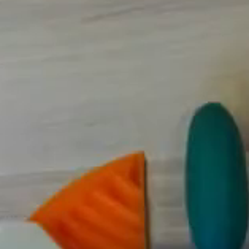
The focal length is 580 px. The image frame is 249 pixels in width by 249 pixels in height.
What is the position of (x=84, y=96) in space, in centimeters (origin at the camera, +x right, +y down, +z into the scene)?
(-1.9, -1.4, 28.6)

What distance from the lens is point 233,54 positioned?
0.290 meters

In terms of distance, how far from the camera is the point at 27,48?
289 millimetres

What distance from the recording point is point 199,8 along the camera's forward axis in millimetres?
296

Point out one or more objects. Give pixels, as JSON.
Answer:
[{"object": "vegetable", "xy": [216, 184]}]

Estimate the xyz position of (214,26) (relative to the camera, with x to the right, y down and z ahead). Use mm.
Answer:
(45, -49, 294)

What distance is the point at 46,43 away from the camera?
0.952 ft

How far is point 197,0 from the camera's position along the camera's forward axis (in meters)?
0.297

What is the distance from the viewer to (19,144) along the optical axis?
27.9 centimetres

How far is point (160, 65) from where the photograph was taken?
0.289 m

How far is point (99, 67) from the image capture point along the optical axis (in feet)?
0.945
